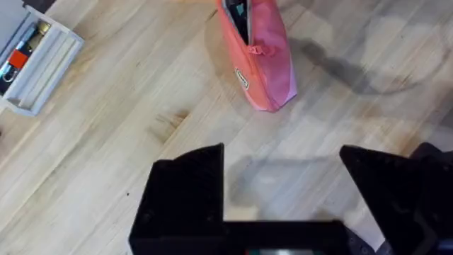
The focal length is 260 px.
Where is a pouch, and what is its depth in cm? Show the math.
Location: (265, 60)
Edges: (231, 59), (288, 45)
Size in the image = sqrt((288 - 231)^2 + (59 - 45)^2) = 59 px
True size ≈ 9.1 cm
Distance from the camera = focal length * true size / size in the image = 260 * 9.1 / 59 = 40.1 cm
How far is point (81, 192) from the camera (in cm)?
46.7
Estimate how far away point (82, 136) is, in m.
0.488
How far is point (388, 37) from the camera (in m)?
0.424
